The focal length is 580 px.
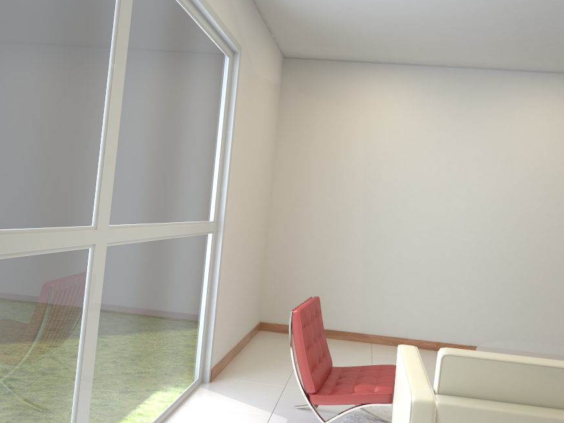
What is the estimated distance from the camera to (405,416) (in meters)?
2.41

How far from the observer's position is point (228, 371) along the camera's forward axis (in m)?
4.99

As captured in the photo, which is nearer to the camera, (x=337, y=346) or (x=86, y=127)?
(x=86, y=127)

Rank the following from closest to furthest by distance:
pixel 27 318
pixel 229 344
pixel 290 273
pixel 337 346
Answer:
1. pixel 27 318
2. pixel 229 344
3. pixel 337 346
4. pixel 290 273

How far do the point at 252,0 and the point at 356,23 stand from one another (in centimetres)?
102

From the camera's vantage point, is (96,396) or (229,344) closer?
(96,396)

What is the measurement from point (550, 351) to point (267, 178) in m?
3.24

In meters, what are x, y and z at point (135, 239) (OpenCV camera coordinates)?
(-0.76, 0.14, 3.04)

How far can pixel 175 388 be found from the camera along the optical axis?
401 cm

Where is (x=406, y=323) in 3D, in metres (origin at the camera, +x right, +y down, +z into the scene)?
(1.40, 1.25, 6.47)

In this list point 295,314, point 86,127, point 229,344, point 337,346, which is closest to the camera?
point 86,127

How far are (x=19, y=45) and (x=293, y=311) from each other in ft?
7.34

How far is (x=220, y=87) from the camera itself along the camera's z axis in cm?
440

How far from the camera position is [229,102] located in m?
4.62

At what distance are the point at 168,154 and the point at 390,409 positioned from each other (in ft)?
8.21

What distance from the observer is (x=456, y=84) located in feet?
21.0

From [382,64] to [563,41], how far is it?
1.97 m

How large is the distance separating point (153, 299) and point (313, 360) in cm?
105

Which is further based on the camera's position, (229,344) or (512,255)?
(512,255)

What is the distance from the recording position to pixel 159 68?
3.15 m

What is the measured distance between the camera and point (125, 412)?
3178mm

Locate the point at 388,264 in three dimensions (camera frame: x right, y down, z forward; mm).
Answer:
(1204, 593, 6504)

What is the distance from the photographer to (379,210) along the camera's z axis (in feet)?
21.4
